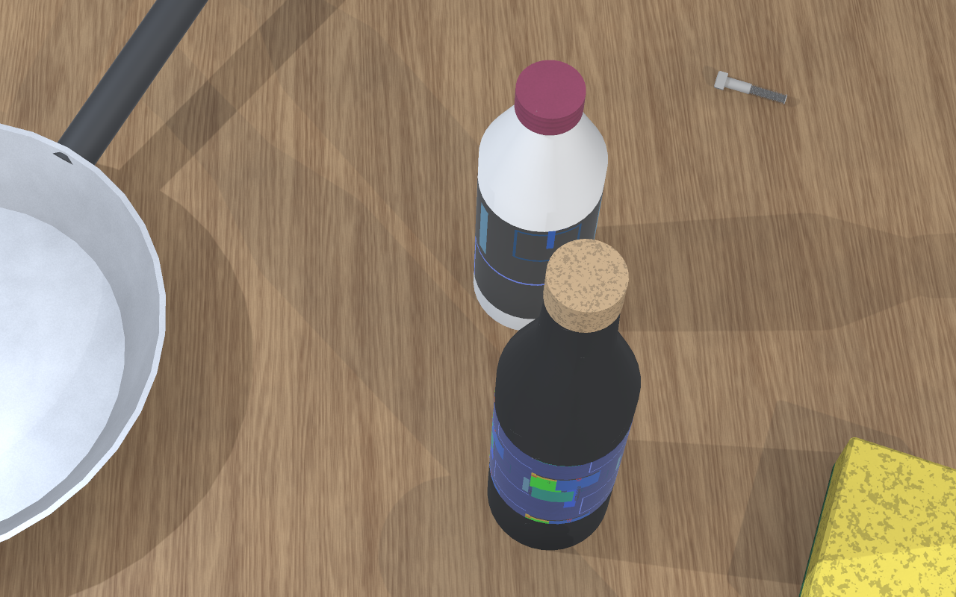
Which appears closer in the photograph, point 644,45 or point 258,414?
point 258,414

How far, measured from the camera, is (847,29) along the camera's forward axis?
0.910 m

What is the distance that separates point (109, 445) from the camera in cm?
74.5

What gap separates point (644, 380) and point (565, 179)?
0.151 metres

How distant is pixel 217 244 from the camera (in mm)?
838

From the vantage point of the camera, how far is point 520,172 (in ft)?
2.291

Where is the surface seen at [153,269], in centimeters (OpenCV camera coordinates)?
(-16.0, -1.4, 78.1)

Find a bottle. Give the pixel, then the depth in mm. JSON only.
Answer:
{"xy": [535, 189], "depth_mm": 701}

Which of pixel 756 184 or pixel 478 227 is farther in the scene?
pixel 756 184

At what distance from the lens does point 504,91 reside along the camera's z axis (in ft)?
2.905

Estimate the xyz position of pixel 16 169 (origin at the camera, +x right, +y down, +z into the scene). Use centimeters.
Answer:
(-24.0, -6.7, 82.6)

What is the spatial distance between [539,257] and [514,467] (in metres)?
0.110

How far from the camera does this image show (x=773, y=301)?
32.69 inches

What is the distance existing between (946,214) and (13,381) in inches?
19.59

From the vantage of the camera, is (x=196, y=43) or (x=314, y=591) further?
(x=196, y=43)

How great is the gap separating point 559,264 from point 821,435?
27.6cm

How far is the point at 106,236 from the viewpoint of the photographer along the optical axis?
81.4 cm

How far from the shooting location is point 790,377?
0.811 m
